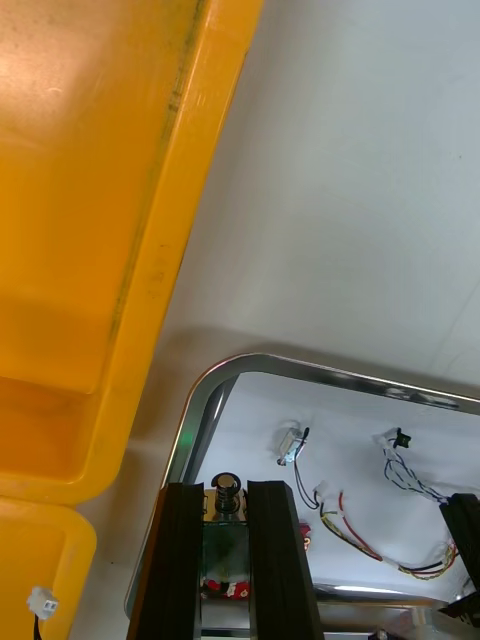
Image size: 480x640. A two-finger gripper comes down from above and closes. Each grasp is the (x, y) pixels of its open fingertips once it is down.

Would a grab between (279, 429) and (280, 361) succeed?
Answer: No

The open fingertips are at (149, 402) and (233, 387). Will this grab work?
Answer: No

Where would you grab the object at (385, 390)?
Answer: [[310, 327], [312, 388]]

